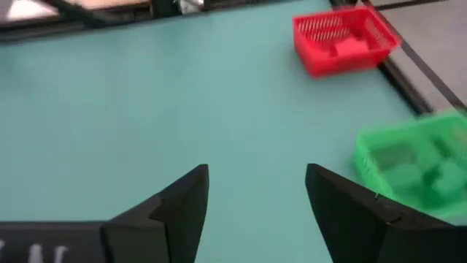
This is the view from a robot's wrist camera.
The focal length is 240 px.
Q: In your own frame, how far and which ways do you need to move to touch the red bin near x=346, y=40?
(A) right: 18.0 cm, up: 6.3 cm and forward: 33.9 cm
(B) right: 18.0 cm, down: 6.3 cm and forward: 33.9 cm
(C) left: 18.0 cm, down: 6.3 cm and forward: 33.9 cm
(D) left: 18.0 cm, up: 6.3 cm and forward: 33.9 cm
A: A
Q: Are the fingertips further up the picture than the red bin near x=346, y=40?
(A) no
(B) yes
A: A
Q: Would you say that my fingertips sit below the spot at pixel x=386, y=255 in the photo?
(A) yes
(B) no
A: B
